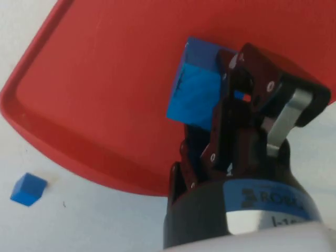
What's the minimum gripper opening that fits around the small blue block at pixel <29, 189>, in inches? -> 1.5 inches.
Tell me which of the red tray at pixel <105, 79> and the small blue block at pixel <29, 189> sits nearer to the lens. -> The red tray.
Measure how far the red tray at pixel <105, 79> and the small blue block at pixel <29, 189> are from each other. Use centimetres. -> 19.5 centimetres.
